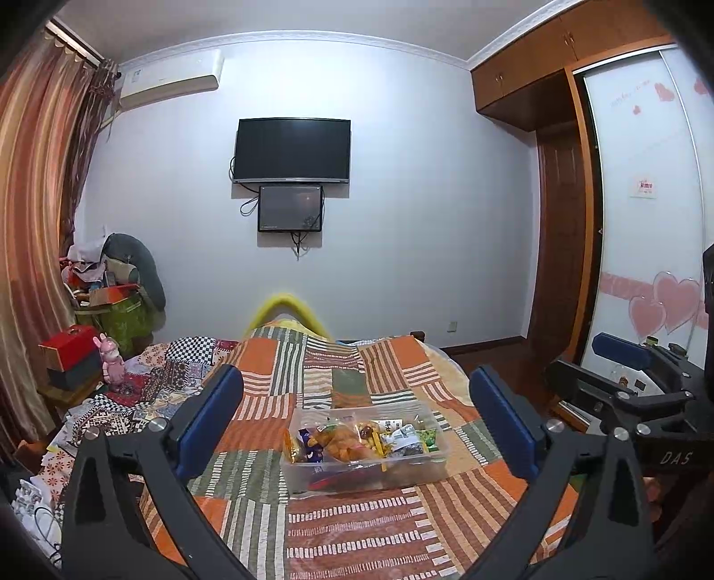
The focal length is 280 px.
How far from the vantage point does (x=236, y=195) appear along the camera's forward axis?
5.010ft

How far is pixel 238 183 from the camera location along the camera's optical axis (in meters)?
1.480

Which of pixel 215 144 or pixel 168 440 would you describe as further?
pixel 215 144

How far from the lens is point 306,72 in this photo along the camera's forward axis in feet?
4.727

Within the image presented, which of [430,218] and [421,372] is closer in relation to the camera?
[421,372]

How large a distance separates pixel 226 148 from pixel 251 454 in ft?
5.615

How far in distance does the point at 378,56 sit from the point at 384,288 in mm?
1776

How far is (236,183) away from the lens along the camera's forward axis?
4.958 ft

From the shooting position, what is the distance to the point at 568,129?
1.456m

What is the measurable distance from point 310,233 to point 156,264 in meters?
1.085

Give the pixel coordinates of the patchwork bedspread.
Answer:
(357, 536)

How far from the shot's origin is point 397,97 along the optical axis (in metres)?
1.615

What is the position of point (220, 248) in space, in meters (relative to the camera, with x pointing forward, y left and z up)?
(1.567, 0.867, 0.253)

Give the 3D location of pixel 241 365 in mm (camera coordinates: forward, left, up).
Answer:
(785, 366, -241)

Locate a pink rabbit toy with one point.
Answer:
[110,362]

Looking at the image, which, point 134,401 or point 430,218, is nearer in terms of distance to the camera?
point 134,401

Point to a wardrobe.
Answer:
(642, 223)

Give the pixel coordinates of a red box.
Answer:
(68, 346)

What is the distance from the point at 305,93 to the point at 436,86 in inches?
39.94

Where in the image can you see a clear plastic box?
[363, 473]

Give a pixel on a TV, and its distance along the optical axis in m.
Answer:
(292, 150), 1.487 m

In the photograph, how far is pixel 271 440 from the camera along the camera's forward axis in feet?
1.493

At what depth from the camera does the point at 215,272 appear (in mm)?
1586
